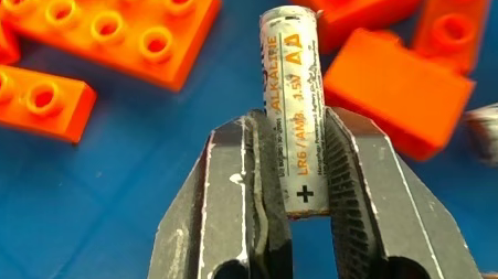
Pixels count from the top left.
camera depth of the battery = 4 in
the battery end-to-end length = 2 in
